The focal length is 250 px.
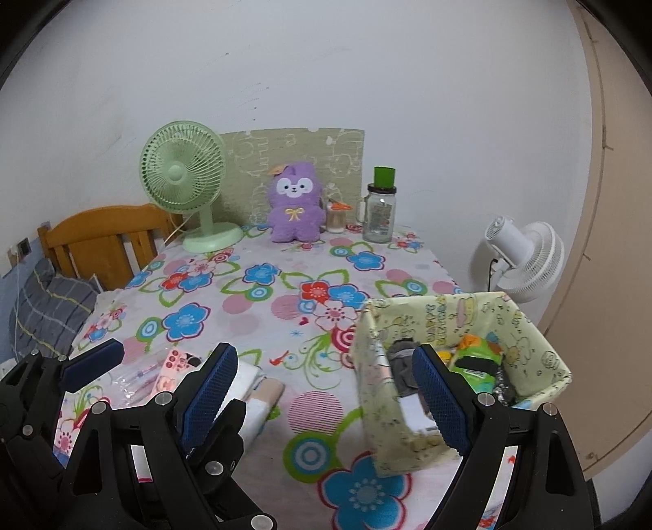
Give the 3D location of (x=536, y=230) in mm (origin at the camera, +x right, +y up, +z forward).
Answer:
(676, 155, 575)

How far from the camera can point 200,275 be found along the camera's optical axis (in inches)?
18.60

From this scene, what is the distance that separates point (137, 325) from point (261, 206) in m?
0.49

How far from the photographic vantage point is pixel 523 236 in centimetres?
57.9

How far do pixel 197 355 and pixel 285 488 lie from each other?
208 mm

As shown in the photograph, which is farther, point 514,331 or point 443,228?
point 443,228

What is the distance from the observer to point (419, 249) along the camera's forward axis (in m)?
0.59

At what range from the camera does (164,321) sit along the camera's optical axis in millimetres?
349

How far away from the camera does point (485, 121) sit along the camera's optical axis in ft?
1.80

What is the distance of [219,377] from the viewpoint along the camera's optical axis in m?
0.09

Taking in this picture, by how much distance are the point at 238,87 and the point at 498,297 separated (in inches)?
29.62

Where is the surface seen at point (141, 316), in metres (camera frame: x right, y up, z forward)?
(-0.321, -0.065, 0.353)

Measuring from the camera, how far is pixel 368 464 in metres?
0.19

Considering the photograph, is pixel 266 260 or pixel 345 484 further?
pixel 266 260

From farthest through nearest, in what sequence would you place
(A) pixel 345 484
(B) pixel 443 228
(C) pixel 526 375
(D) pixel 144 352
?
(B) pixel 443 228
(D) pixel 144 352
(C) pixel 526 375
(A) pixel 345 484

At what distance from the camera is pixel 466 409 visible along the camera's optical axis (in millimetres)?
64

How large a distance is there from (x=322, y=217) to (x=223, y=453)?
583 mm

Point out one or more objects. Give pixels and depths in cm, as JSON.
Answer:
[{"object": "fabric bin", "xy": [526, 322], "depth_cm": 21.4}]
